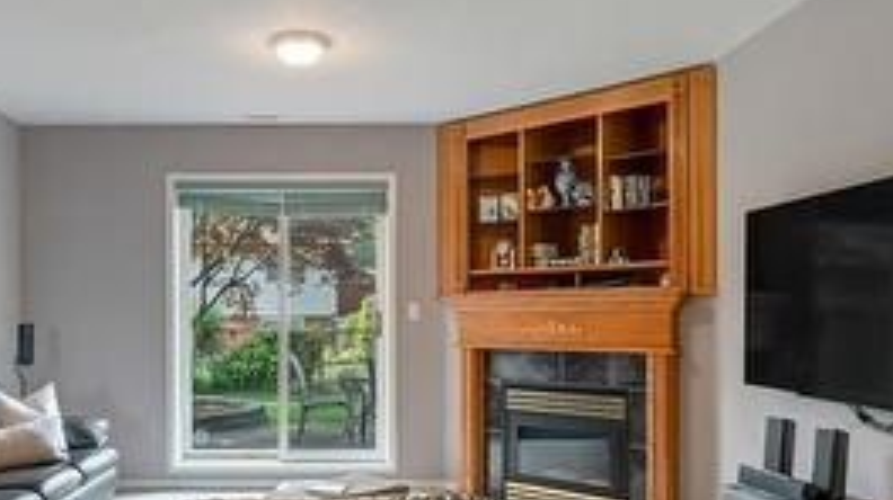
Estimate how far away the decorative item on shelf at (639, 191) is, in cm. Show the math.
Endpoints: (607, 192), (663, 190)
Physical span ≈ 31.8 cm
Span in pixels = √((663 - 607)² + (192 - 190)²) = 56 px
Focal length ≈ 860 px
Distance = focal length × physical span / span in pixels = 860 × 31.8 / 56 = 488.4 cm
